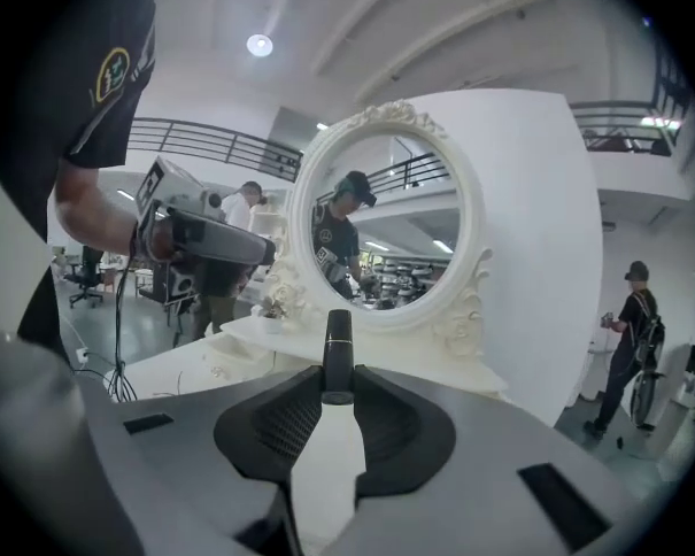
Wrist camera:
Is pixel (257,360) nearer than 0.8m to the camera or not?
Yes.
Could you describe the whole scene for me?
A fisheye view from a gripper shows a white, ornately carved dressing table in a bright indoor space with railings on an upper level. A person in a dark shirt holds a handheld device on the left, and other people stand in the background. A slim black item is at the gripper's tip, in front of the table.
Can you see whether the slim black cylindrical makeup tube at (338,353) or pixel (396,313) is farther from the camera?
pixel (396,313)
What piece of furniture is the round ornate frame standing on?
It stands on a white dressing table.
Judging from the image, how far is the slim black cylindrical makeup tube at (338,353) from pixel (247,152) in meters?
4.52
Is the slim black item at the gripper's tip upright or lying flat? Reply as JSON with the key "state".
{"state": "upright"}
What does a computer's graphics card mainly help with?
Rendering images and video
